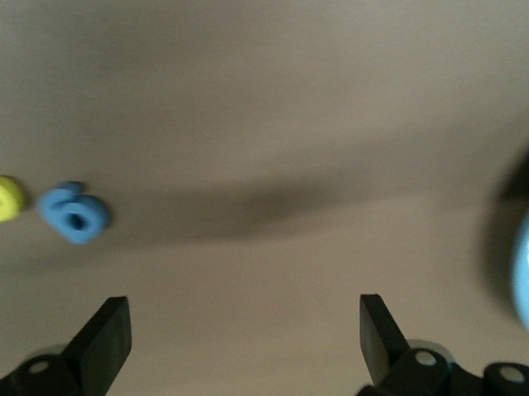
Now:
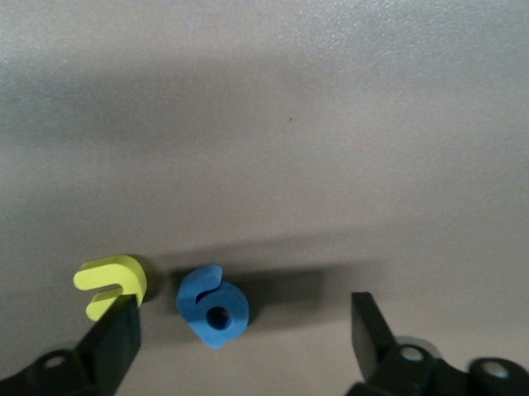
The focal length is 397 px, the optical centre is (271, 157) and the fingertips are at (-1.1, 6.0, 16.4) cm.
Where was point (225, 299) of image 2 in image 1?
[80, 208]
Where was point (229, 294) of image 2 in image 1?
[84, 204]
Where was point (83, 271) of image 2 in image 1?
out of view
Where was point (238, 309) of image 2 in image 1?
[93, 216]
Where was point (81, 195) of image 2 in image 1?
out of view
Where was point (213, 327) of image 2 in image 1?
[75, 228]
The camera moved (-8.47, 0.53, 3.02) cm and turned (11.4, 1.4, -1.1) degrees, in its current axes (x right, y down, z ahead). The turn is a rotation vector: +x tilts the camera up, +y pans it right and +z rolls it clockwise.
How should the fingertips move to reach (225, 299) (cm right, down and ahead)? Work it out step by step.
In image 1: (80, 208)
Lens distortion: small
Without the rotation = (80, 208) rotated by (-11.4, -1.4, 1.1) degrees = (57, 289)
Parallax in x = 57 − 225 = -168 px
Pixels from centre = 57 − 271 = -214 px
Depth = (focal length × move right − pixels from centre × move ahead) ÷ parallax = (397 × (-8.47) − (-214) × 3.02) ÷ (-168) = (-3362.59 − (-646.28)) ÷ (-168) = -2716.31 ÷ (-168) = 16.2 cm
Right of the camera = (x − centre x) × depth ÷ focal length = (225 − 271) × 16.2 ÷ 397 = -1.9 cm
Down from the camera = (y − centre y) × depth ÷ focal length = (299 − 157) × 16.2 ÷ 397 = 5.8 cm
Offset = (right, down, depth) − fingertips = (-1.9, 5.8, 16.2) − (-1.1, 6.0, 16.4) = (-0.8, -0.2, -0.2) cm
Between the fingers? yes
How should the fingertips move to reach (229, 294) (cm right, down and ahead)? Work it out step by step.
In image 1: (84, 204)
Lens distortion: small
Without the rotation = (84, 204) rotated by (-11.4, -1.4, 1.1) degrees = (62, 284)
Parallax in x = 62 − 229 = -167 px
Pixels from centre = 62 − 271 = -209 px
Depth = (focal length × move right − pixels from centre × move ahead) ÷ parallax = (397 × (-8.47) − (-209) × 3.02) ÷ (-167) = (-3362.59 − (-631.18)) ÷ (-167) = -2731.41 ÷ (-167) = 16.4 cm
Right of the camera = (x − centre x) × depth ÷ focal length = (229 − 271) × 16.4 ÷ 397 = -1.7 cm
Down from the camera = (y − centre y) × depth ÷ focal length = (294 − 157) × 16.4 ÷ 397 = 5.7 cm
Offset = (right, down, depth) − fingertips = (-1.7, 5.7, 16.4) − (-1.1, 6.0, 16.4) = (-0.6, -0.3, 0.0) cm
Between the fingers? yes
